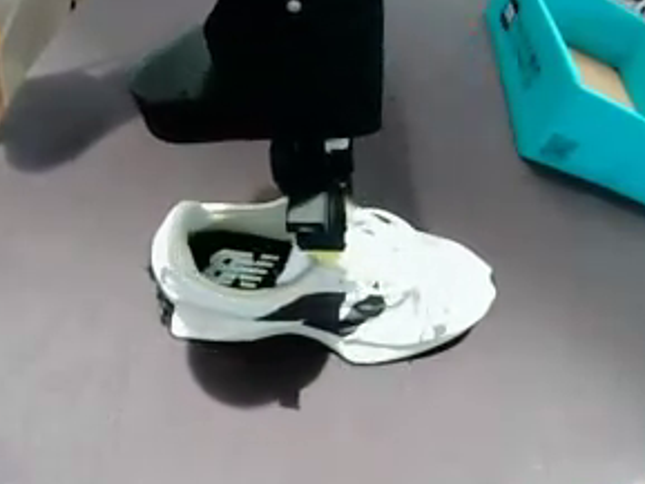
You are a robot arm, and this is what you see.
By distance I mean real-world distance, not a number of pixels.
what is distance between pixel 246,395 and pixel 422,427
156 millimetres
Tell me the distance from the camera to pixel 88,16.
585 millimetres
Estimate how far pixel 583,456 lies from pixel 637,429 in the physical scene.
95 millimetres
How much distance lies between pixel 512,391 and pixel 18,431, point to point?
455 millimetres
